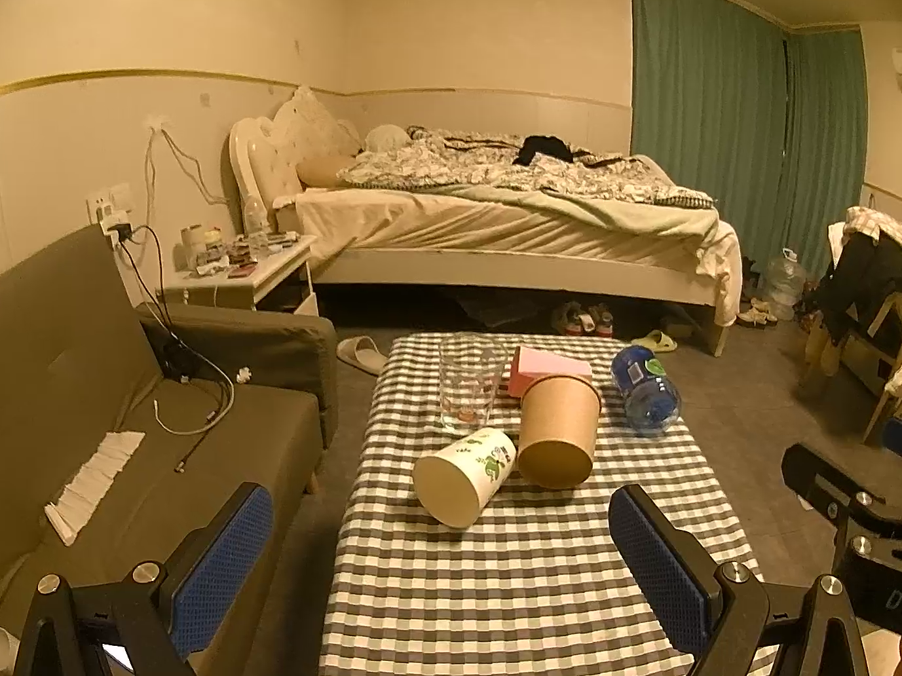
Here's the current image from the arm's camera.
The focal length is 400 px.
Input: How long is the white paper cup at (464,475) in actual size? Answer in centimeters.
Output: 10.0 centimeters
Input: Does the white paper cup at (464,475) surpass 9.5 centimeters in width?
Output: nope
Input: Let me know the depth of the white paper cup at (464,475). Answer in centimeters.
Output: 31.7 centimeters
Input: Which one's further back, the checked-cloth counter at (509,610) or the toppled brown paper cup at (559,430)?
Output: the toppled brown paper cup
